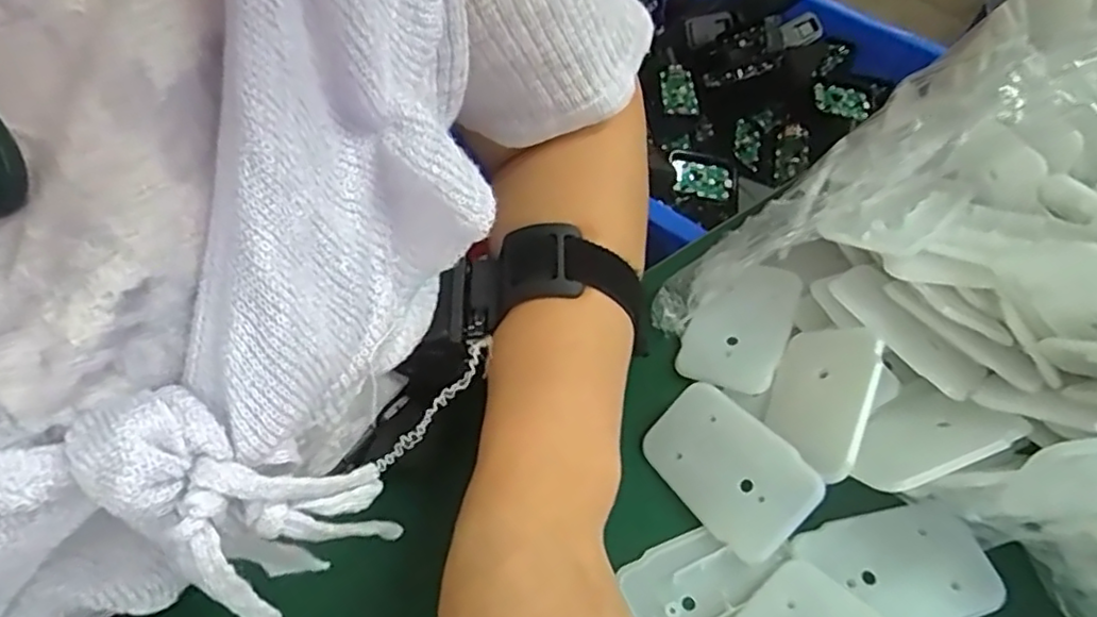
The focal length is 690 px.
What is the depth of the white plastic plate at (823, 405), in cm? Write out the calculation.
Edges: (871, 330), (824, 481)
True size ~ 6.4 cm
Size in the image = sqrt((871 - 824)**2 + (481 - 330)**2) = 158 px
Depth = focal length * true size / size in the image = 690 * 6.4 / 158 = 27.9 cm
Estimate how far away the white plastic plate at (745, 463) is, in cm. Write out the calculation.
Edges: (666, 410), (795, 530)
True size ~ 7.0 cm
Size in the image = sqrt((795 - 666)**2 + (530 - 410)**2) = 176 px
Depth = focal length * true size / size in the image = 690 * 7.0 / 176 = 27.4 cm
